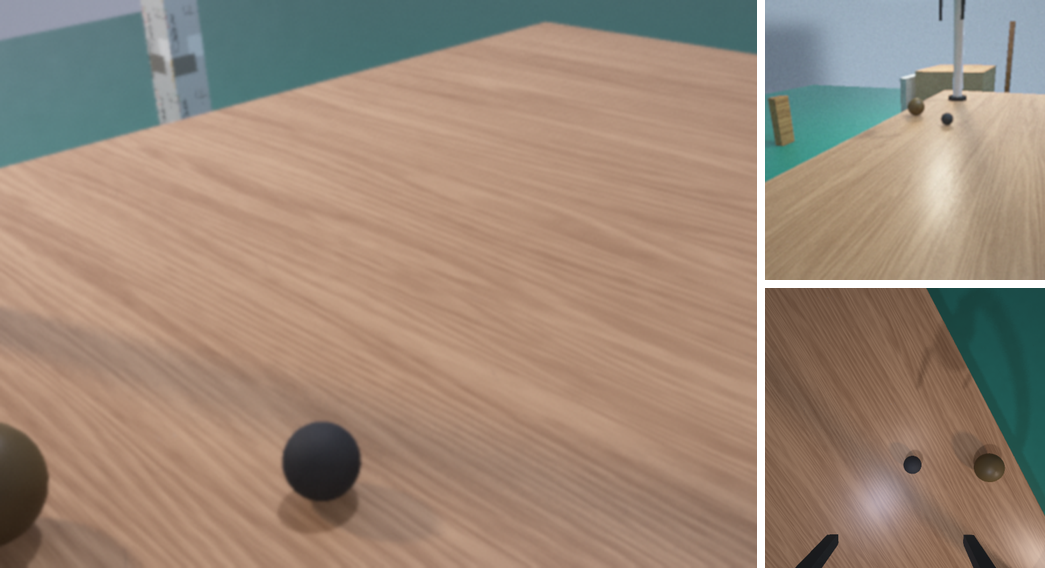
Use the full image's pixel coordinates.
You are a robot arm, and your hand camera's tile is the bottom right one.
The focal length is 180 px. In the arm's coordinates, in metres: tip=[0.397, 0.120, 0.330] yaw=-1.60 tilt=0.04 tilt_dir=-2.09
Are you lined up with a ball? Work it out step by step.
Ball: at (912, 464)
Spot straight below the gripper: (906, 463)
Offset right in the picture: about 0.013 m
Offset up in the picture: about -0.002 m
Picture right, in the arm's axes = (cos(yaw), sin(yaw)) = (cos(-1.60), sin(-1.60)) = (-0.029, -1.000)
Picture up, in the arm's axes = (-sin(yaw), cos(yaw)) = (1.000, -0.029)
Move = offset right * picture right + offset up * picture up = 0.013 * (-0.029, -1.000) + (-0.002) * (1.000, -0.029) = (-0.002, -0.013) m
Goal = tip + move = (0.397, 0.120) + (-0.002, -0.013) = (0.395, 0.107) m
Length of the move = sqrt((-0.002)^2 + (-0.013)^2) = 0.013 m
Lined up (within 0.02 m)? 0.013 < 0.02, so yes
